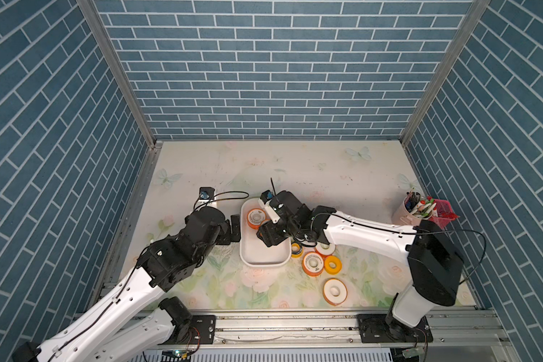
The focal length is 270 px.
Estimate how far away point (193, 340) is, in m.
0.729
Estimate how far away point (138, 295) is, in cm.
45.2
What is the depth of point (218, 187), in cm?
107.5
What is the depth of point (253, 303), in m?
0.801
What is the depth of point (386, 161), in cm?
117.9
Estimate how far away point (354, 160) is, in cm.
117.6
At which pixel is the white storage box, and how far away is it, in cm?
(254, 252), 89.8 cm
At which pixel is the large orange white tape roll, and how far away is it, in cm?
(323, 249), 88.9 cm
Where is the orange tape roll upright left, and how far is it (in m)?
(254, 222), 0.941 m
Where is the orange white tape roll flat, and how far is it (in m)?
(312, 263), 0.871 m
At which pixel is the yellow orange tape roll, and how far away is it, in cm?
(333, 265), 87.1 cm
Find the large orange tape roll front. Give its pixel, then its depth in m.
(335, 292), 0.820 m
